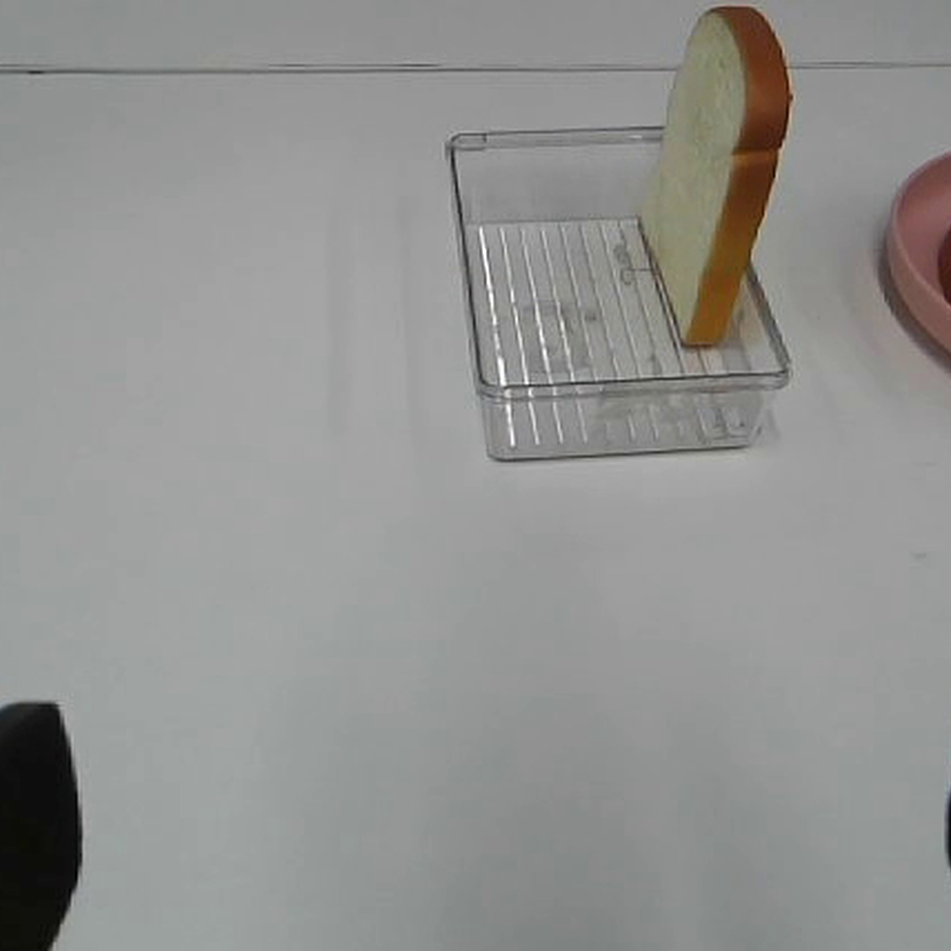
- the bread slice located at (727, 112) L/R of the jaws: Right
- the bread slice located at (727, 112) forward distance from tips along the approach axis: 385 mm
